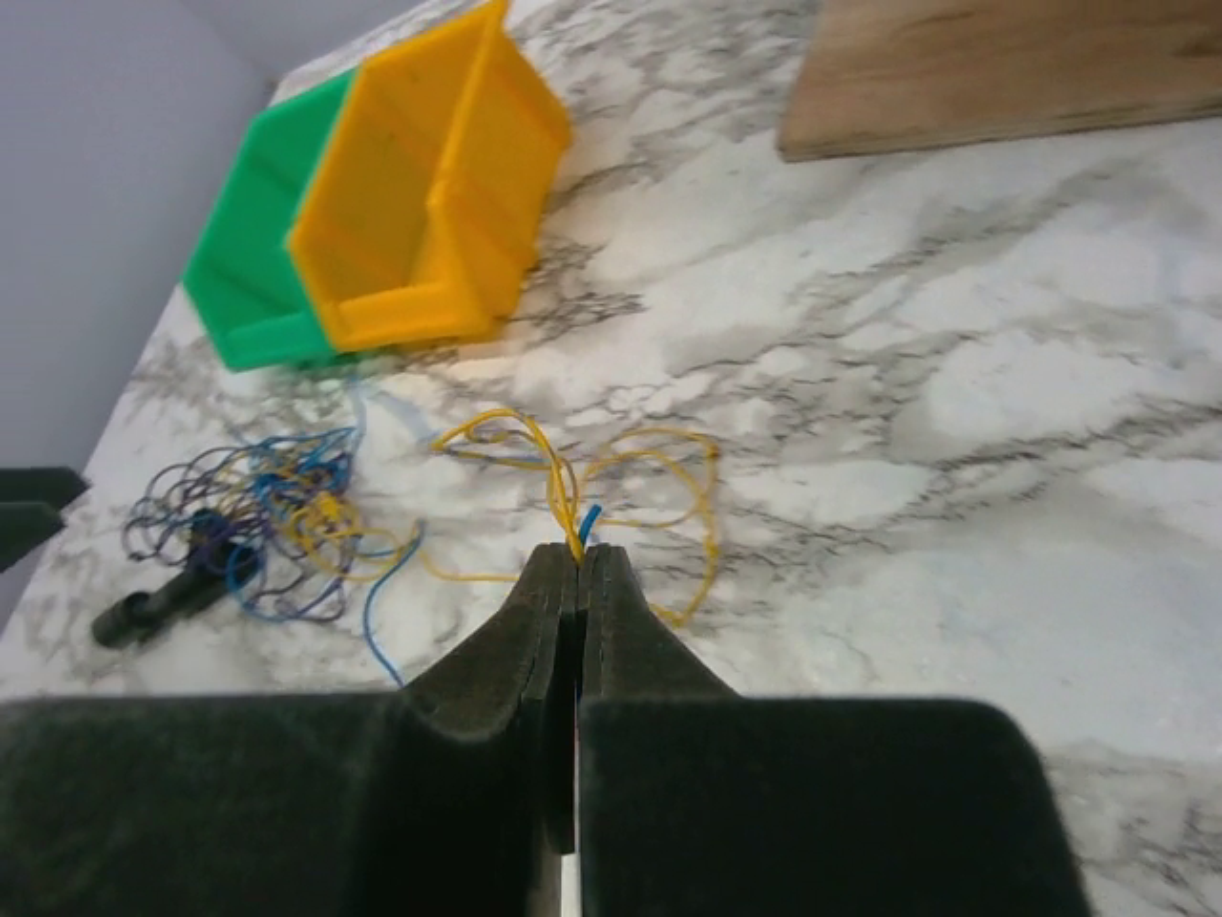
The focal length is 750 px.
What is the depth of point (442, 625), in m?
0.35
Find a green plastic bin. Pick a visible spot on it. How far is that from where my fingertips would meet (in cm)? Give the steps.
Where the fingertips would meet: at (585, 562), depth ≈ 14.9 cm
Green plastic bin: at (249, 295), depth ≈ 51.4 cm
Forward = object depth − fingertip depth = 51.4 − 14.9 = 36.5 cm
Right of the fingertips ≈ -24.7 cm
Down from the fingertips ≈ -13.5 cm
Straight-line distance = √(forward² + right² + down²) = √(36.5² + (-24.7)² + (-13.5)²) = 46.1 cm
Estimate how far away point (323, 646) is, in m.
0.39
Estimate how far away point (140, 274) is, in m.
0.73
